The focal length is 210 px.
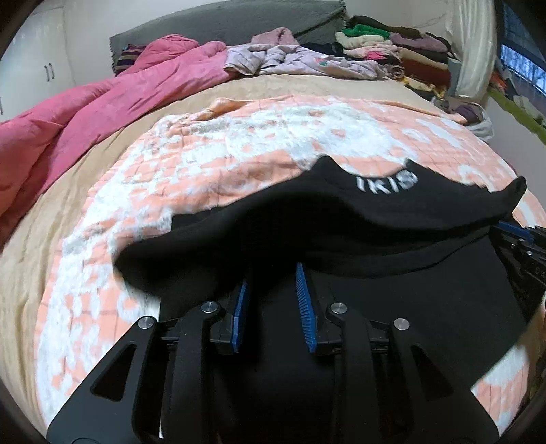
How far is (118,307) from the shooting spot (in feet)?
0.429

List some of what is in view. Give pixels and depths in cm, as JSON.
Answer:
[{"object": "black knit garment", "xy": [341, 218], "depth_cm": 13.4}]

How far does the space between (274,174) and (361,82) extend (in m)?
0.721

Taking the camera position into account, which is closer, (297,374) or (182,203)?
(297,374)

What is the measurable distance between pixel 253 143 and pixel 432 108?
27.39 inches

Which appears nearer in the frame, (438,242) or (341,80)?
(438,242)

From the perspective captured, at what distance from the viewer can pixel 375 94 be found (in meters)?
0.531

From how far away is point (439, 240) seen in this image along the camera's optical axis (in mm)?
151

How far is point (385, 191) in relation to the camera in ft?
0.644

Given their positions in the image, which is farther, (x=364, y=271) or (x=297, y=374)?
(x=364, y=271)

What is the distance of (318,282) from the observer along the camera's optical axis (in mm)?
103

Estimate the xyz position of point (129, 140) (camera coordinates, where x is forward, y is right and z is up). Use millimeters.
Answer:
(387, -339, 183)

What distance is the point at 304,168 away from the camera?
9.34 inches

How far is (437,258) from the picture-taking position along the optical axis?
0.455 feet

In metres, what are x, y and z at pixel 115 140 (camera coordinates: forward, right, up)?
(0.417, -0.421, 0.207)

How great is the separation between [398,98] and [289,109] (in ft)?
1.497

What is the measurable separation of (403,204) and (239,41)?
5.920 ft

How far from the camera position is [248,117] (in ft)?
1.153
